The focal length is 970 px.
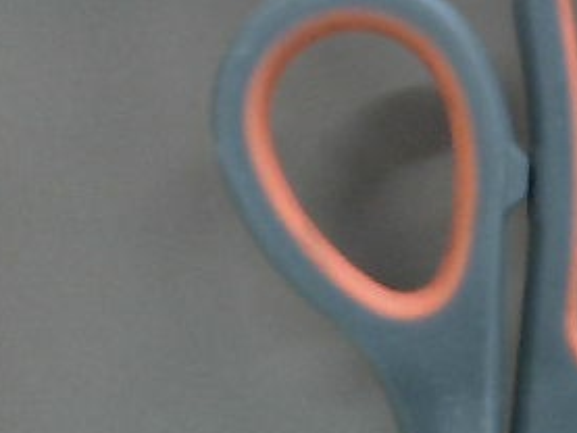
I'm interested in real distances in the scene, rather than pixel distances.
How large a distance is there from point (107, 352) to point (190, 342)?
1.5 cm

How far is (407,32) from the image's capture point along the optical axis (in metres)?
0.144

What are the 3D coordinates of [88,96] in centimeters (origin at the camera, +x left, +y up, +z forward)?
(3.3, 2.0, 17.0)

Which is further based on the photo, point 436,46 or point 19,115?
point 19,115

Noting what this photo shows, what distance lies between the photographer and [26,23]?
6.70 inches

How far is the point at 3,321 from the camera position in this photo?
175 mm

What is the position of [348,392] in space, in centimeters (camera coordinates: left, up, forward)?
(-1.1, -3.1, 17.0)

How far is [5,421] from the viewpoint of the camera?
17.7 centimetres

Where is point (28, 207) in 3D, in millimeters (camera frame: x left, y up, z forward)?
(44, 1, 173)

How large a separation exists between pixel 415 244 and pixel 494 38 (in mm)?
37

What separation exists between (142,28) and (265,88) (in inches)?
1.12

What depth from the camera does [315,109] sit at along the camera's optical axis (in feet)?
0.543

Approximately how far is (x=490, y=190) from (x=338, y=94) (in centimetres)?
3.8

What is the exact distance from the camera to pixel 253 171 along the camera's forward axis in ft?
0.483

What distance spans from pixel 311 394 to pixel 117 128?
0.185ft

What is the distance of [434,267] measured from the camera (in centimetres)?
16.6

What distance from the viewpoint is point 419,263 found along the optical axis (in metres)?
0.166

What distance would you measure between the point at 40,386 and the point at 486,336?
83 millimetres

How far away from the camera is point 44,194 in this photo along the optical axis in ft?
0.566

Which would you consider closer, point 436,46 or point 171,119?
point 436,46

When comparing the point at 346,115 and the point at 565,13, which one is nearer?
the point at 565,13
